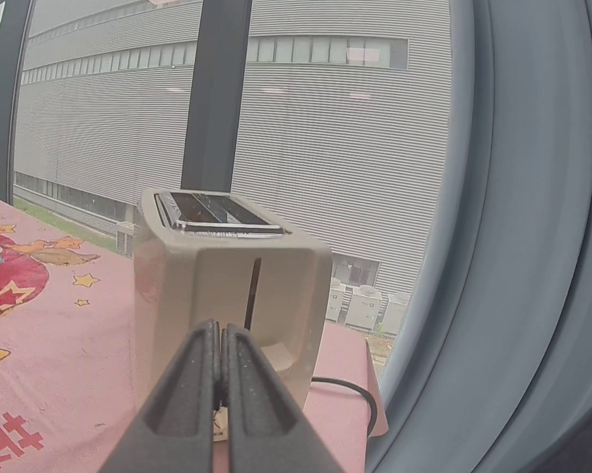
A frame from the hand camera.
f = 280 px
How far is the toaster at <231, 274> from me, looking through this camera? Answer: 156 millimeters
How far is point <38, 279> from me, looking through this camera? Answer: 303 millimeters
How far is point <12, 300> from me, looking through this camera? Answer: 240 millimeters
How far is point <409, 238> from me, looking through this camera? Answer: 653 millimeters
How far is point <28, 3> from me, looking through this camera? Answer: 776 millimeters
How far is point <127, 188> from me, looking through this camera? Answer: 858 millimeters
